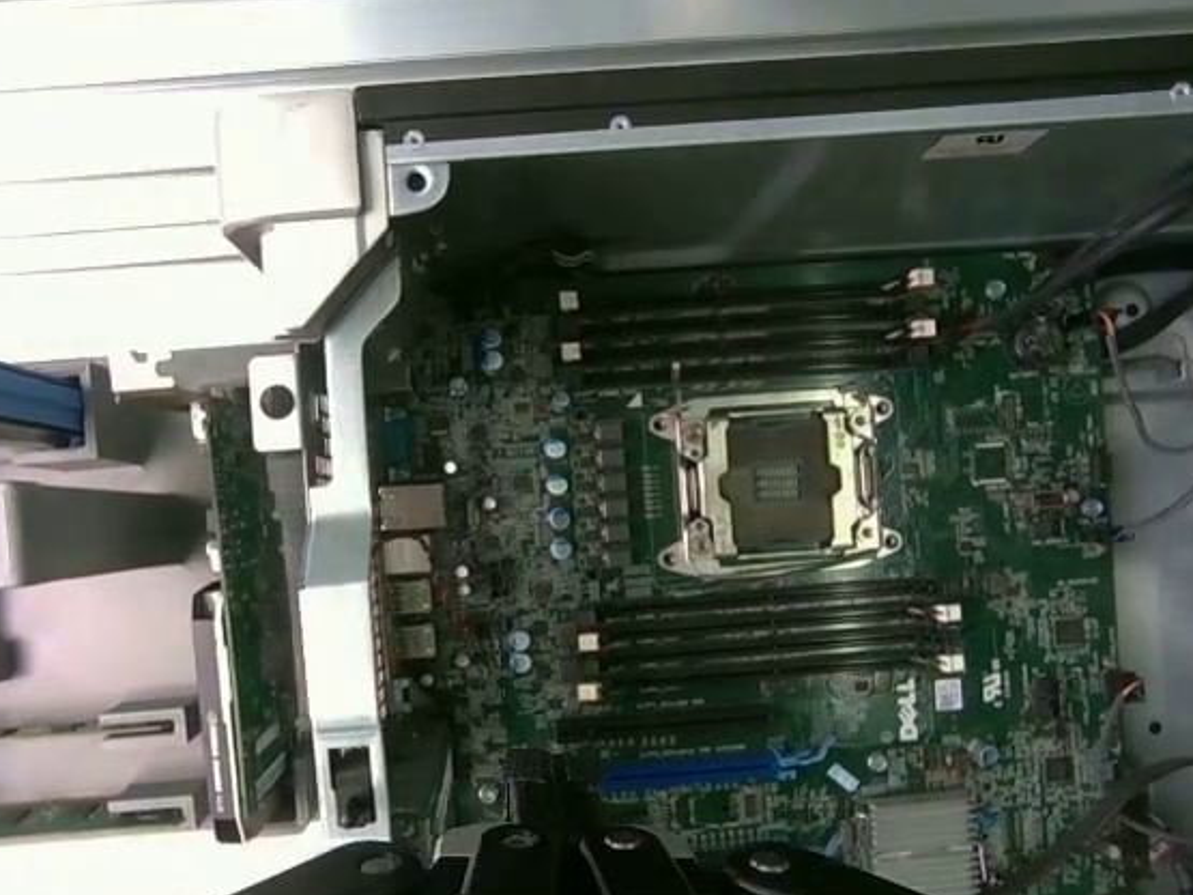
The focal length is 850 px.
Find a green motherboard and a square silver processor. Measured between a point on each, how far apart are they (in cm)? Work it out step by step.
Green motherboard: pixel (766, 560), depth ~ 35.1 cm
Square silver processor: pixel (777, 465), depth ~ 35.1 cm
Offset across the image ~ 3.9 cm
Depth offset = 35.1 - 35.1 = 0.0 cm
Total distance = sqrt(offset across the image**2 + depth offset**2) = sqrt(3.9**2 + 0.0**2) = 3.9 cm
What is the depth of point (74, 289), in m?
0.370
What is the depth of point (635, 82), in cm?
20.3
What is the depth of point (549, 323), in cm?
34.9
